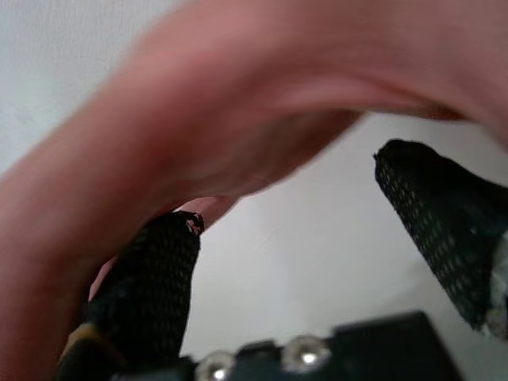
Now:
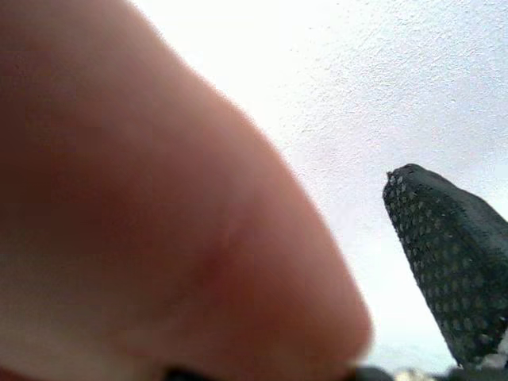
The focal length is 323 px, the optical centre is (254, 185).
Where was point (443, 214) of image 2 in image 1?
on the gripper
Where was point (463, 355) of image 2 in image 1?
on the gripper
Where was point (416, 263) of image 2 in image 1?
on the gripper
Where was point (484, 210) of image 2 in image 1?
on the gripper
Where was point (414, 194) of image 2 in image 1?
on the gripper
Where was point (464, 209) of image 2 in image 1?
on the gripper
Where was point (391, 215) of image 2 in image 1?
on the gripper
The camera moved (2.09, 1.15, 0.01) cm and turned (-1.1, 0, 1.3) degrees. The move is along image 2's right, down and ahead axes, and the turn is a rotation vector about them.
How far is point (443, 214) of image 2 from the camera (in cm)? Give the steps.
Same point in image 1: it moves with the camera, so can't triangulate
Estimated depth ≈ 7.3 cm
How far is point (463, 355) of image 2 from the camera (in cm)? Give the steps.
Same point in image 1: it moves with the camera, so can't triangulate
Estimated depth ≈ 6.7 cm
